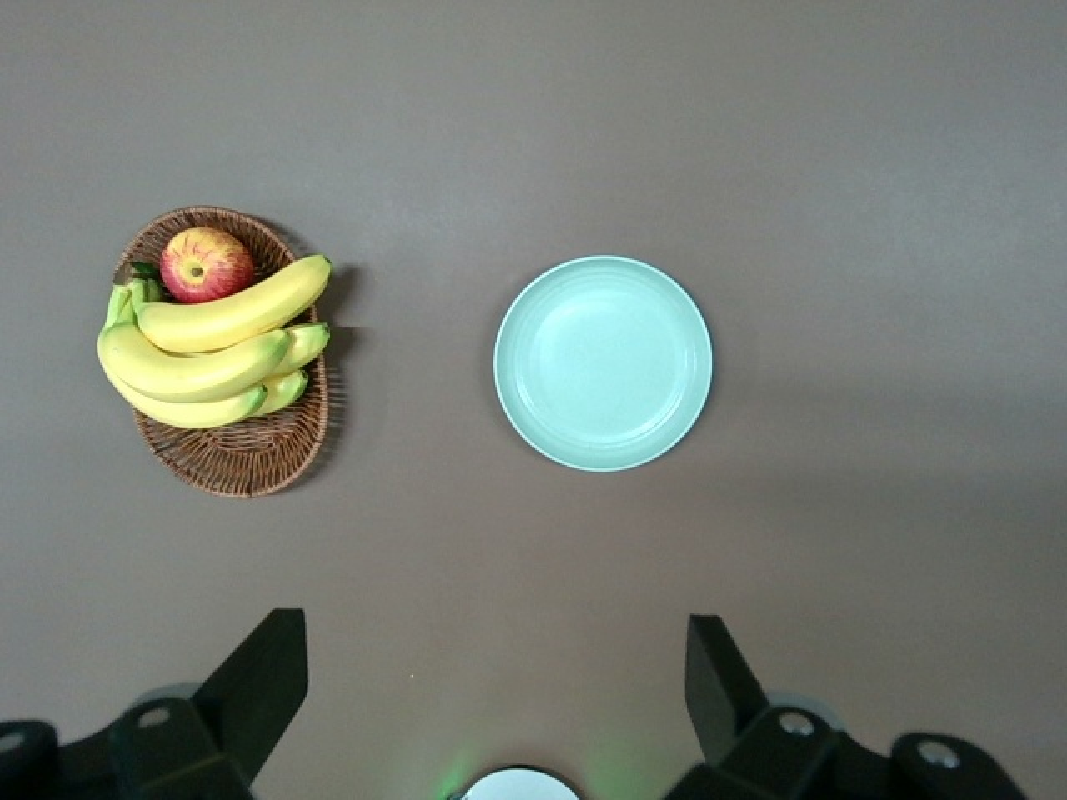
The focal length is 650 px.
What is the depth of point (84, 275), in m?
0.65
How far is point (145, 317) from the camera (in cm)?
56.5
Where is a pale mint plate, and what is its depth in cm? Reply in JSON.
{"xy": [602, 359], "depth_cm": 61.4}
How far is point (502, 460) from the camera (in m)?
0.65
